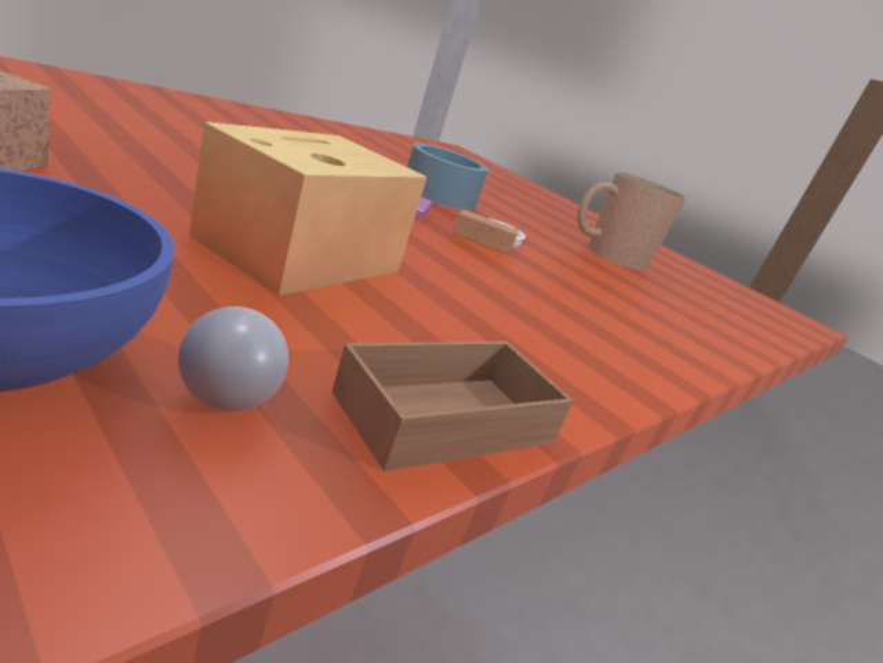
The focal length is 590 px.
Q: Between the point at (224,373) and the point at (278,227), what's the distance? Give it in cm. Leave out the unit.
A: 14.4
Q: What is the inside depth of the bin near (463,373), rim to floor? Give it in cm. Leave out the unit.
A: 2.5
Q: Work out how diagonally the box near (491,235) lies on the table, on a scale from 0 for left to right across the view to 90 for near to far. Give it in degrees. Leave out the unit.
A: 12
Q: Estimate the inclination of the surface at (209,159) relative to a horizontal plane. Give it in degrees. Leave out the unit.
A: 90
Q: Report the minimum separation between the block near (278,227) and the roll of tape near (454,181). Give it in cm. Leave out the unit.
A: 22.9
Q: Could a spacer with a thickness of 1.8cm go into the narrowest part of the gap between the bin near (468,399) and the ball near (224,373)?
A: yes
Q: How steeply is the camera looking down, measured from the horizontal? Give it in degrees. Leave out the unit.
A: 24
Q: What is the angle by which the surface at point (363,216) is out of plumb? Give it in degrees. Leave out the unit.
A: 0
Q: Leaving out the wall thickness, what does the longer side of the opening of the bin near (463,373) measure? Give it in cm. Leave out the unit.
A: 9.6
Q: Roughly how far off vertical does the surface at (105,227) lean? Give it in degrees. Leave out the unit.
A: 8
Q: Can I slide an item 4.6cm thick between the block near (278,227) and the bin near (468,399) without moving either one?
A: yes
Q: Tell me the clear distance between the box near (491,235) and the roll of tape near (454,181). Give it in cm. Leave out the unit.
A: 8.7
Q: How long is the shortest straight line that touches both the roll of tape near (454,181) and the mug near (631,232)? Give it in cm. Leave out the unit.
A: 11.6
